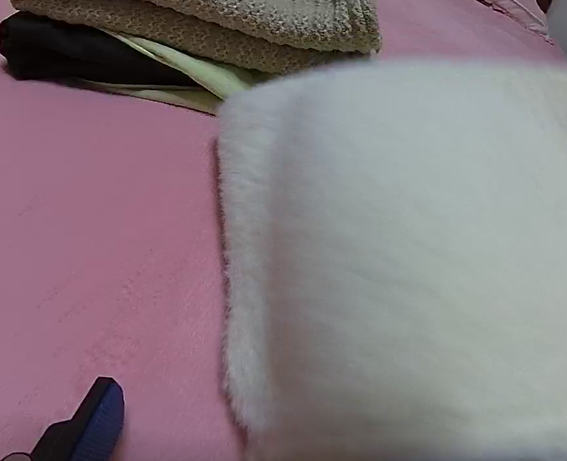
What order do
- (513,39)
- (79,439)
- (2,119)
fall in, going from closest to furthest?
(79,439) < (2,119) < (513,39)

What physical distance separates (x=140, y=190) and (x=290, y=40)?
12.1 centimetres

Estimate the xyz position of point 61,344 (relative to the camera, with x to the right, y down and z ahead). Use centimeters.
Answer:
(-8.6, 4.3, 13.5)

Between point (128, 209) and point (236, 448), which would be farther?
point (128, 209)

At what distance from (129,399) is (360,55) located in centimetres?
22.6

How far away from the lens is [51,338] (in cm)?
13.6

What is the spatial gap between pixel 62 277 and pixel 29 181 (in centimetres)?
6.6

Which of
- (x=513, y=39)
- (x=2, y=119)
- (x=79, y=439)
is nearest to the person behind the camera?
(x=79, y=439)

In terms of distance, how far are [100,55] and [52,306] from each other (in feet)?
0.527

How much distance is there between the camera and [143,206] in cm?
19.0

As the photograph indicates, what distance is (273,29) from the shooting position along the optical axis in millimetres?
212

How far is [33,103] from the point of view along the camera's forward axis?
22.0 centimetres

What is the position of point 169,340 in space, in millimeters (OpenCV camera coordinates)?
(-45, 44, 151)

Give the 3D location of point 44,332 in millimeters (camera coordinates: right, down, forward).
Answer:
(-95, 39, 136)

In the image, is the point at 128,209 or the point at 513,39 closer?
the point at 128,209

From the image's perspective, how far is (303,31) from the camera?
0.213m

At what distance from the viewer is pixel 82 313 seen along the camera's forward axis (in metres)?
0.147

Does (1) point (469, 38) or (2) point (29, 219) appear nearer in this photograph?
(2) point (29, 219)

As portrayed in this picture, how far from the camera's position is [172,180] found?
8.10 inches

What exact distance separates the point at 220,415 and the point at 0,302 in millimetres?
104

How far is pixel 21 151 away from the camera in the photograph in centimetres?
19.2

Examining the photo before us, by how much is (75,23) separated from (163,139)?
0.333ft

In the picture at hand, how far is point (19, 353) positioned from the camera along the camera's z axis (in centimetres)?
12.7
